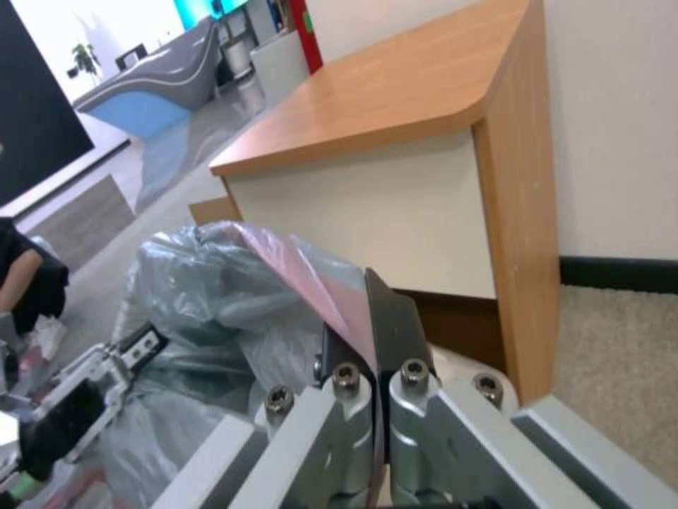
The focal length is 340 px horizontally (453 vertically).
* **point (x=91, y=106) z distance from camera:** 452.7 centimeters
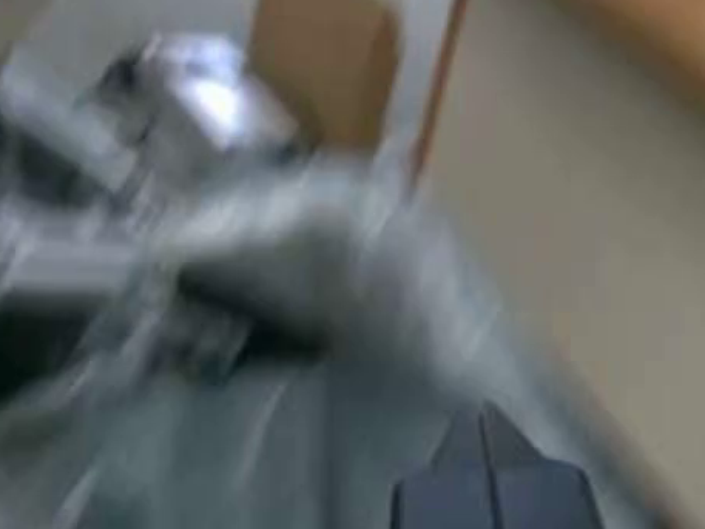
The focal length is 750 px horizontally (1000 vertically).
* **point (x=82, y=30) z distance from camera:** 130.6 centimeters
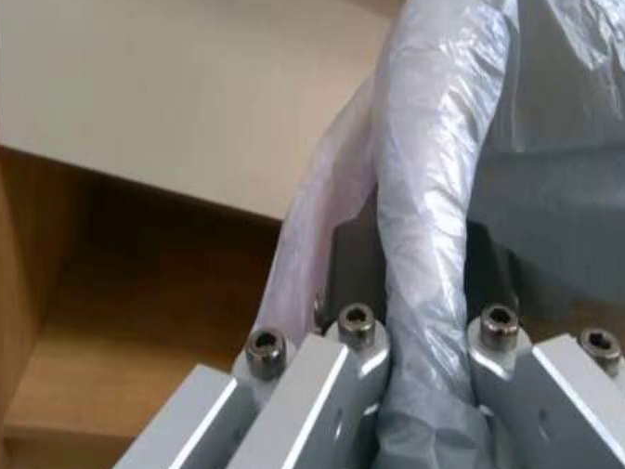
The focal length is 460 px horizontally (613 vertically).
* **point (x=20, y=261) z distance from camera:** 37.4 centimeters
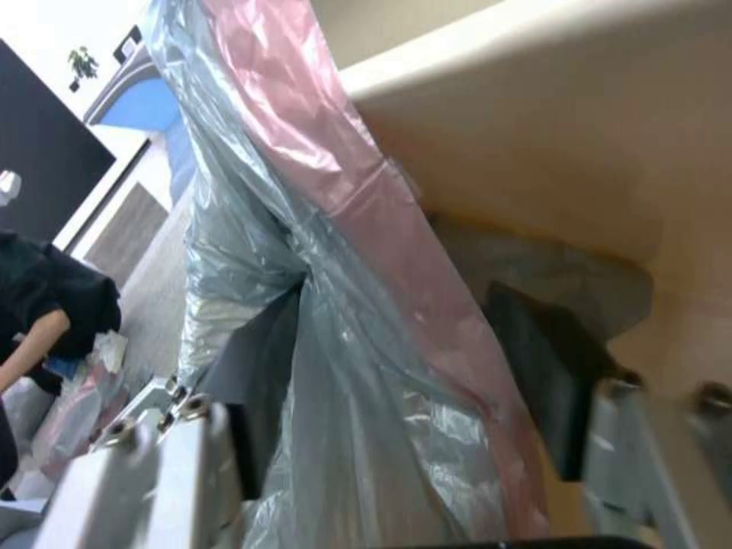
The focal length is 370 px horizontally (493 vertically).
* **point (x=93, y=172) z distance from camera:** 451.0 centimeters
